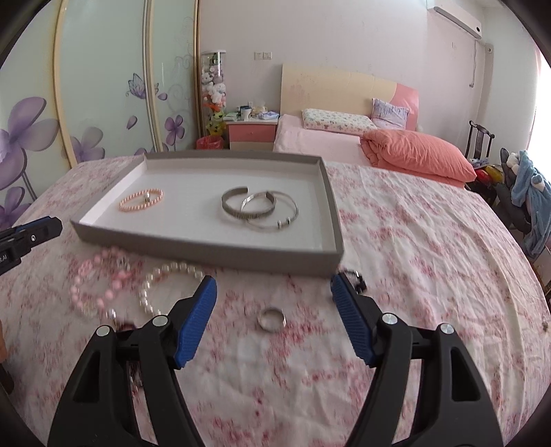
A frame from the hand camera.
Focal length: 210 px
**Question:** Looking at this photo, what's the depth of the point at [228, 317]?
**Answer:** 0.151 metres

**Question:** Seen from the camera, which is farther off, the point at [370, 93] or the point at [449, 189]?
**Answer:** the point at [370, 93]

**Question:** Can you estimate how far the point at [411, 180] is from the point at [366, 182]?
**Answer:** 0.129 metres

**Question:** What's the distance to the point at [411, 180] from the camera position?
**Answer:** 0.363 metres

**Question:** Am I right that the point at [366, 182] is closer to the camera than the point at [448, 229], or not? Answer yes or no.
**Answer:** no

**Question:** Measure the point at [258, 74] to the point at [228, 317], straight line.
**Answer:** 2.210 metres

